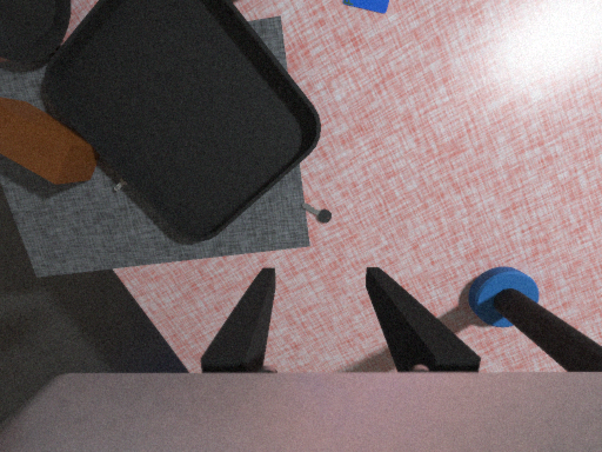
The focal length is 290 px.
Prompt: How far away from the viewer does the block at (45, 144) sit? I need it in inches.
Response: approx. 13.4 inches

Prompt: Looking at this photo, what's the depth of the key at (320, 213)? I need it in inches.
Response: approx. 15.9 inches

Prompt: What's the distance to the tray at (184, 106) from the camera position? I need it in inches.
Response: approx. 14.8 inches

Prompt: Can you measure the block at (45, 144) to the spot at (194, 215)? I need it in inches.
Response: approx. 7.4 inches

